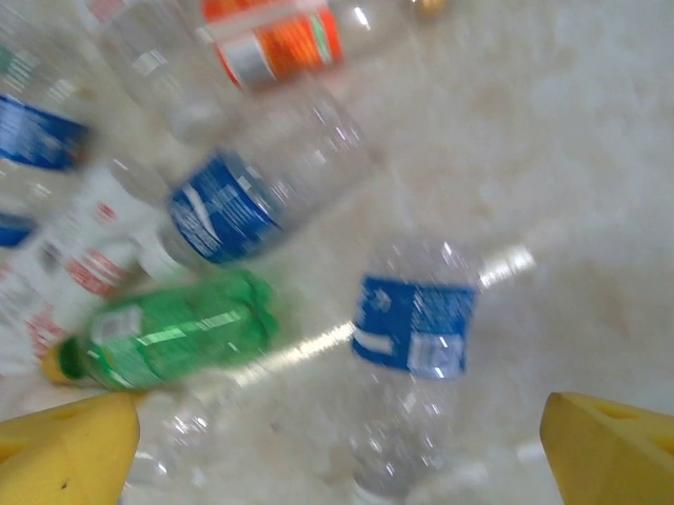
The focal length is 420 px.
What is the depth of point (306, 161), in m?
0.296
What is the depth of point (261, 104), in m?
0.307
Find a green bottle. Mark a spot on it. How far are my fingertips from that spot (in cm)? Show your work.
Where the fingertips would meet: at (340, 413), depth ≈ 9.3 cm
Green bottle: at (153, 339), depth ≈ 24.4 cm
Ahead = object depth − fingertip depth = 24.4 − 9.3 = 15.1 cm
Right of the fingertips ≈ -11.0 cm
Down from the fingertips ≈ 1.3 cm
Total distance = √(ahead² + right² + down²) = √(15.1² + (-11.0)² + 1.3²) = 18.7 cm
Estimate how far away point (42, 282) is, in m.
0.302
